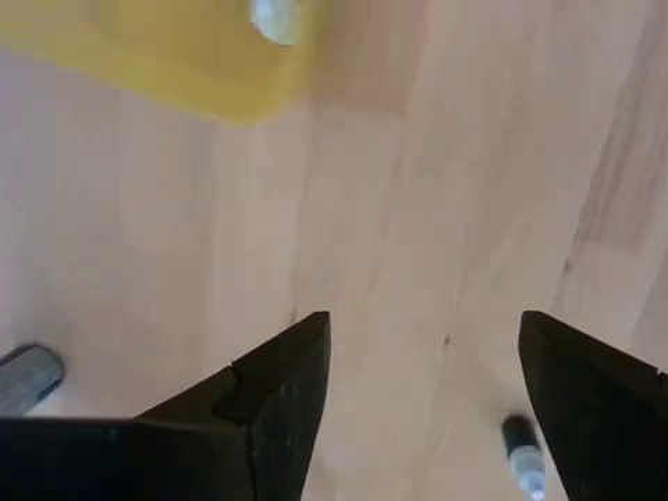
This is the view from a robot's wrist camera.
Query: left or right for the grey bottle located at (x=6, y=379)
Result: The grey bottle located at (x=6, y=379)? left.
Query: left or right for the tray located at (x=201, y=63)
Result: The tray located at (x=201, y=63)? left.
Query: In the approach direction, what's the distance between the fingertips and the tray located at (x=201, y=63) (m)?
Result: Still 0.143 meters.
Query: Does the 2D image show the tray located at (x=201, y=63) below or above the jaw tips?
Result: The tray located at (x=201, y=63) appears above the jaw tips in the 2D image.
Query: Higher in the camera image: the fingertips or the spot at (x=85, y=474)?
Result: In the camera image, the fingertips appear higher than the spot at (x=85, y=474).
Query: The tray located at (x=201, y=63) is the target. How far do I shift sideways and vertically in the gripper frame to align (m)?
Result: You'd move 0.095 meters left and 0.069 meters up.
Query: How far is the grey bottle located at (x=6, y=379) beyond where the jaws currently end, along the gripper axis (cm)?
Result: Around 11.4 centimeters forward.
